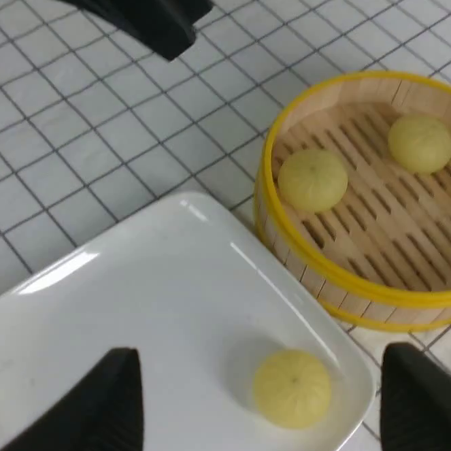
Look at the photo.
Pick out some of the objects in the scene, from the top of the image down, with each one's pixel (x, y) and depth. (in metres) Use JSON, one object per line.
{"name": "yellow-green round dumpling", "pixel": [311, 181], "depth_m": 0.491}
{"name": "yellow-green round dumpling", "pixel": [292, 388], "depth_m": 0.418}

